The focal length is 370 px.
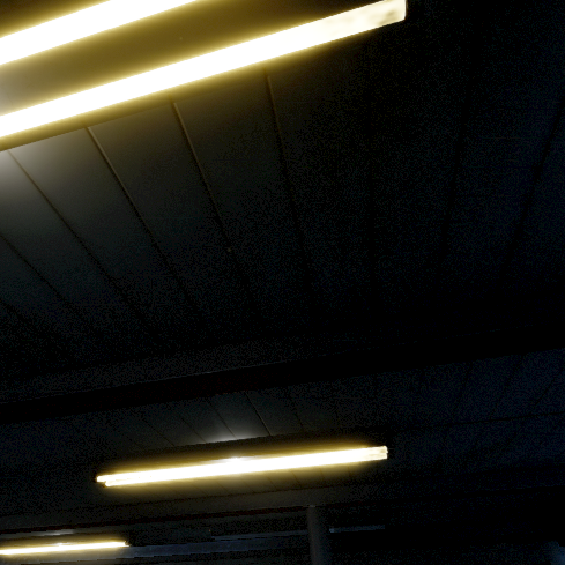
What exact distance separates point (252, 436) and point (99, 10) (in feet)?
11.4

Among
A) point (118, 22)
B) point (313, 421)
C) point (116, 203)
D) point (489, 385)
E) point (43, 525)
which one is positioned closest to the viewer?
point (118, 22)

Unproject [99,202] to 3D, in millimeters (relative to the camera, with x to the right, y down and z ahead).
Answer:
(-778, -340, 1486)

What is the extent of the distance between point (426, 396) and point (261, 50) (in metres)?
2.94

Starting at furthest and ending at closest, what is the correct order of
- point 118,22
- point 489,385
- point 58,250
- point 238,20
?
point 489,385 → point 58,250 → point 238,20 → point 118,22

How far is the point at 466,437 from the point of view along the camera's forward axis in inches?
155

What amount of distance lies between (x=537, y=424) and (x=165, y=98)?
167 inches

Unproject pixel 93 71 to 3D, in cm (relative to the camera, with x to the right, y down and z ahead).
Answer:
(-56, -62, 101)

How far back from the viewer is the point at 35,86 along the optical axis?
1024 mm

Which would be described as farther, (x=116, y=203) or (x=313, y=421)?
(x=313, y=421)

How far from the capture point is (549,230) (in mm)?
1848

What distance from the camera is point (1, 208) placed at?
146cm

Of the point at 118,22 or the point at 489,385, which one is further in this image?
the point at 489,385

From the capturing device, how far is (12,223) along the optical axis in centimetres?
152

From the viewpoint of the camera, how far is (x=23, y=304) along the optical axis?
192 centimetres

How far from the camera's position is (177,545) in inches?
320

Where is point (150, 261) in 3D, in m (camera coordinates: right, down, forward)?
(-0.66, -0.11, 1.77)

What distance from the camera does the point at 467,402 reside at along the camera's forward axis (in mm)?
3290

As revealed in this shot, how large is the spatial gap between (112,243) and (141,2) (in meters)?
1.06

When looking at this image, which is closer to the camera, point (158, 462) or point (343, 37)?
point (343, 37)

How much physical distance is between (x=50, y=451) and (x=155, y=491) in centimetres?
182

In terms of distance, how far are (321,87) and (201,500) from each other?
18.3 ft

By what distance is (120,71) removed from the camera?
102 cm
